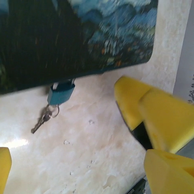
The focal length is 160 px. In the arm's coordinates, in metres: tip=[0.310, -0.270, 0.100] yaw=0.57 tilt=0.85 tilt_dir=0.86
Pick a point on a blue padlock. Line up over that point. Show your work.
Blue padlock: at (61, 93)
Where the gripper would land: (12, 120)
Offset right in the picture ≈ 0.036 m
Offset up in the picture ≈ 0.025 m
Picture right, in the arm's axes = (cos(yaw), sin(yaw)) = (cos(0.57), sin(0.57)) = (0.842, 0.540)
Picture up, in the arm's axes = (-sin(yaw), cos(yaw)) = (-0.540, 0.842)
Move = offset right × picture right + offset up × picture up = 0.036 × (0.842, 0.540) + 0.025 × (-0.540, 0.842) = (0.017, 0.040) m
New position = tip + move = (0.310, -0.270) + (0.017, 0.040) = (0.327, -0.230) m
Length of the move = √(0.017² + 0.040²) = 0.043 m
Lined up before the move (within 0.02 m)? 0.043 ≥ 0.02, so no
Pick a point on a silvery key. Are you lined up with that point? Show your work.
Silvery key: at (41, 121)
Where the gripper would land: (12, 120)
Offset right in the picture ≈ 0.031 m
Offset up in the picture ≈ -0.009 m
Picture right, in the arm's axes = (cos(yaw), sin(yaw)) = (cos(0.57), sin(0.57)) = (0.842, 0.540)
Picture up, in the arm's axes = (-sin(yaw), cos(yaw)) = (-0.540, 0.842)
Move = offset right × picture right + offset up × picture up = 0.031 × (0.842, 0.540) + (-0.009) × (-0.540, 0.842) = (0.031, 0.009) m
New position = tip + move = (0.310, -0.270) + (0.031, 0.009) = (0.341, -0.261) m
Length of the move = √(0.031² + 0.009²) = 0.032 m
Lined up (within 0.02 m)? 0.032 ≥ 0.02, so no
